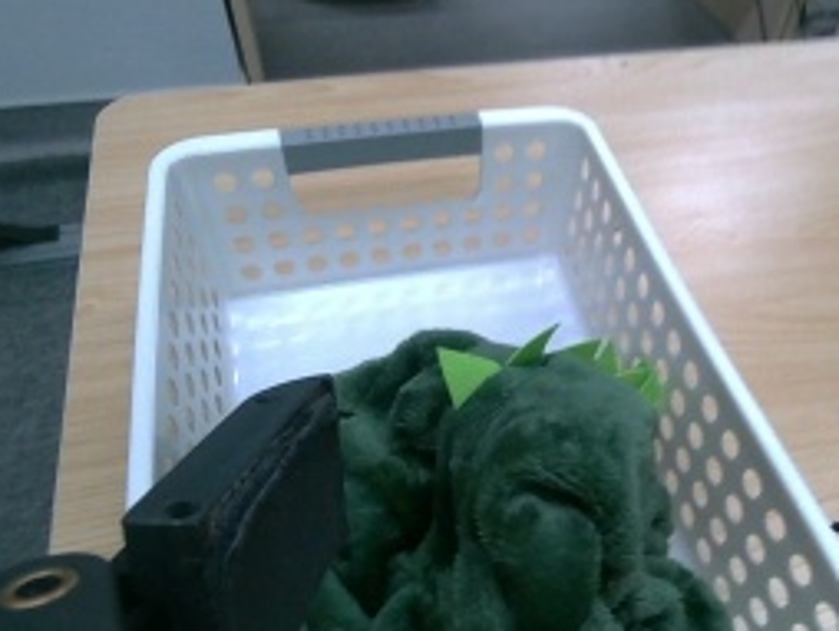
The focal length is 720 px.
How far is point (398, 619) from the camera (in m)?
0.191
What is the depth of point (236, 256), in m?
0.300
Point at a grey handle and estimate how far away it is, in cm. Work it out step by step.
Pixel: (381, 140)
Opposite edges: (282, 152), (479, 135)
Size in the image = √((479 − 282)² + (152 − 135)²) = 198 px
True size ≈ 7.8 cm
Depth = focal length × true size / size in the image = 720 × 7.8 / 198 = 28.4 cm
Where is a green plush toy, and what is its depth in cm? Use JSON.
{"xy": [516, 559], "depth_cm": 15.1}
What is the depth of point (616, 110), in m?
0.441
